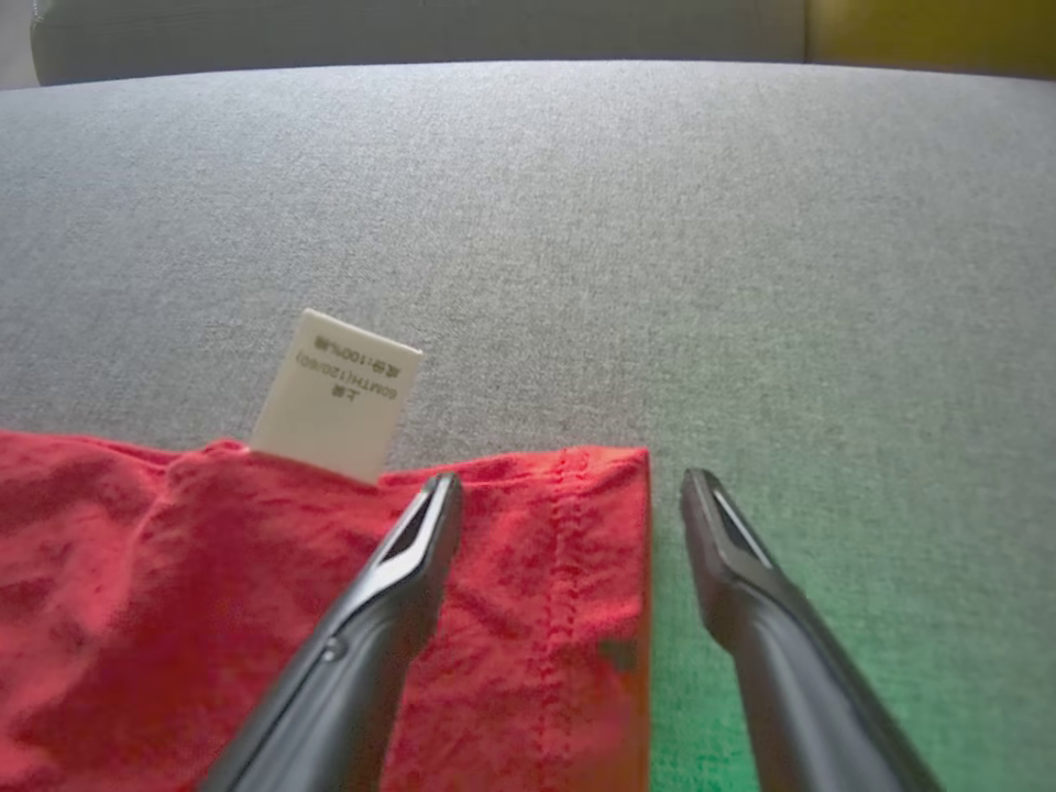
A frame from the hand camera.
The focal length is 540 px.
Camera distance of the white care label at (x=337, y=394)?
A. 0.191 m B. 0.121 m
B. 0.121 m
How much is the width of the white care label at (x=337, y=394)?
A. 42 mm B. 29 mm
B. 29 mm
